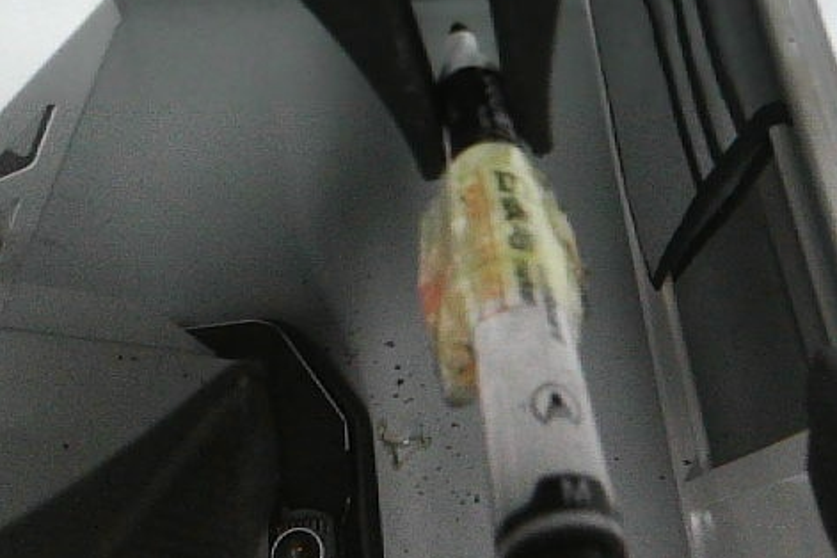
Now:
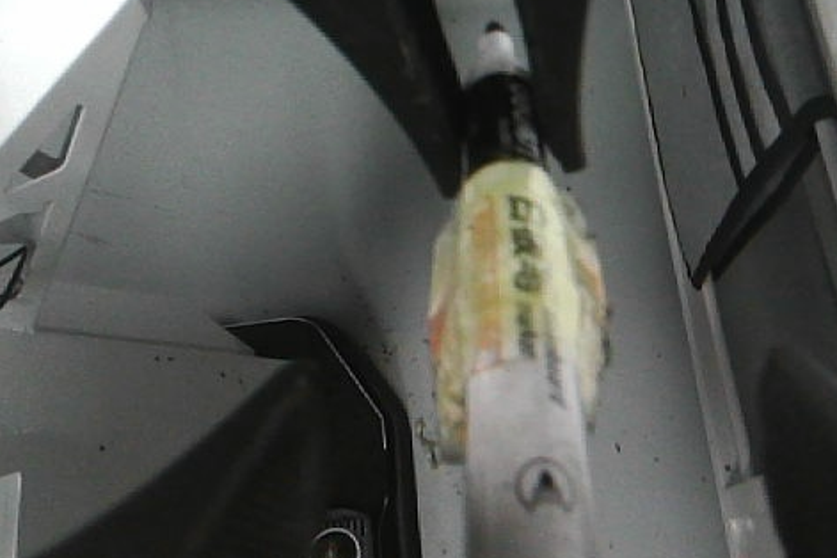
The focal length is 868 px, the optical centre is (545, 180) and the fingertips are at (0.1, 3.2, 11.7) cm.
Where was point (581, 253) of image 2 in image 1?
[559, 221]
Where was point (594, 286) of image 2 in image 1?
[571, 251]
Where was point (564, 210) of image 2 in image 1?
[541, 184]
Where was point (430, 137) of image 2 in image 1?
[417, 123]
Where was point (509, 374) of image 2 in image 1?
[514, 317]
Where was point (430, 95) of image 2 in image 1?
[418, 83]
